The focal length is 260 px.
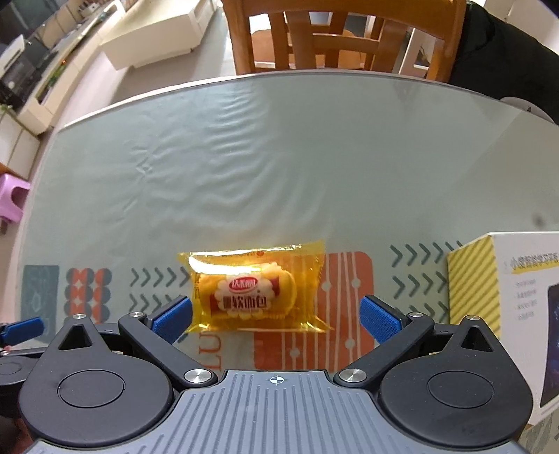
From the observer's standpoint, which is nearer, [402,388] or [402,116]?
[402,388]

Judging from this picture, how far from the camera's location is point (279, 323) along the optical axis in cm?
18.3

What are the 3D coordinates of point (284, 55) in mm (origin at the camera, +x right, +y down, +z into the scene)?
(21, -494, 577)

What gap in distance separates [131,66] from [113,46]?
0.33m

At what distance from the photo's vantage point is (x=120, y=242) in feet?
0.77

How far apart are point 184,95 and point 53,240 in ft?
0.83

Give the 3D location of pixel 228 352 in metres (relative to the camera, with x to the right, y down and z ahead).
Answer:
(-0.041, 0.094, 0.201)

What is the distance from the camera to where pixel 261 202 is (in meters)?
0.23

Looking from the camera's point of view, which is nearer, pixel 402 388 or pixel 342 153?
pixel 402 388

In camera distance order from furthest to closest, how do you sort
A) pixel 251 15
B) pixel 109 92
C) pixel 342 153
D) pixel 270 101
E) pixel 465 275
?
pixel 109 92 → pixel 251 15 → pixel 270 101 → pixel 342 153 → pixel 465 275

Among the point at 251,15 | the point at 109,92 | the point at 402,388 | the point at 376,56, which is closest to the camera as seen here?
the point at 402,388

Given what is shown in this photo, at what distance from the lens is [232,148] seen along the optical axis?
0.833 ft

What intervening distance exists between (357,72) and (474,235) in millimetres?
243

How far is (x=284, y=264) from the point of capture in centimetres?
18.9

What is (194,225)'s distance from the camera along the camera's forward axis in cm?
23.3

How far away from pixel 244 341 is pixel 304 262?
0.08 meters

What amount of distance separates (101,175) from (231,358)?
25.8cm

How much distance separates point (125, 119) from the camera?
285 mm

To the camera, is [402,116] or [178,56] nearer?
[402,116]

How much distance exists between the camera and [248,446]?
0.119ft

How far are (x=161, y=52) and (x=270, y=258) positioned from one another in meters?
1.90

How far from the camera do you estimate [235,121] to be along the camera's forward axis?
0.26 metres

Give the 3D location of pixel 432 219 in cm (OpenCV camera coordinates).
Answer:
(14.9, -1.9, 21.9)
